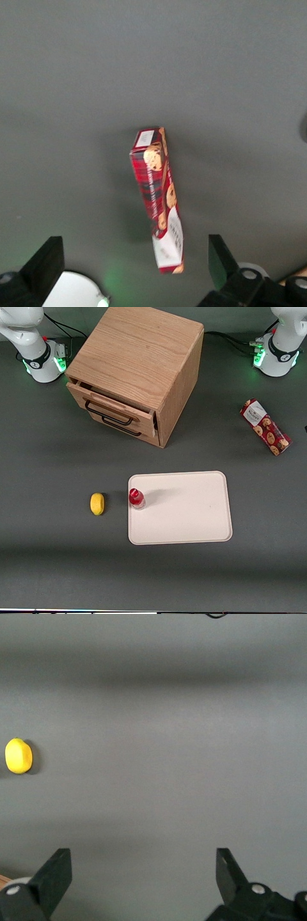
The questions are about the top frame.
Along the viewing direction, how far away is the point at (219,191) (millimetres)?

447 millimetres.

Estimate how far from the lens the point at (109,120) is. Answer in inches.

15.6 inches.

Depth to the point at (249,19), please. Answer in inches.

13.1 inches.

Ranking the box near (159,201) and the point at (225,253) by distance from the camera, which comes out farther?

The box near (159,201).

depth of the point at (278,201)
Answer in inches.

17.8 inches.

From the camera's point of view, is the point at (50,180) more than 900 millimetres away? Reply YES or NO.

NO.

